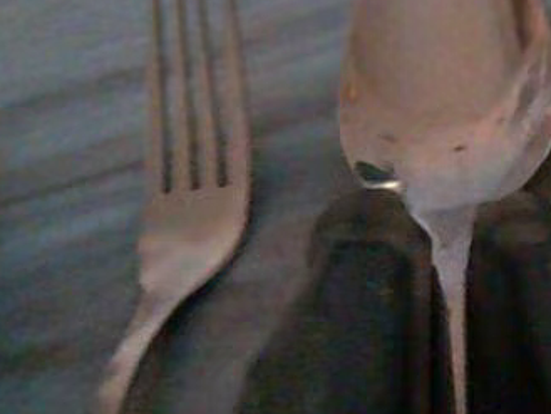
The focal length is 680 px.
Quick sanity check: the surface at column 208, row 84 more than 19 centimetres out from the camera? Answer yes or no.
No

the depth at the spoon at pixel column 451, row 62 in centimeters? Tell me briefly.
12 centimetres, roughly.

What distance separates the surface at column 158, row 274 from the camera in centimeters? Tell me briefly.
I'd estimate 12 centimetres.

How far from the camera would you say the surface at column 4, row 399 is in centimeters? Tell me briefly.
The surface at column 4, row 399 sits about 12 centimetres away.

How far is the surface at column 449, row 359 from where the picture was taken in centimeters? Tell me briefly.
Roughly 8 centimetres.

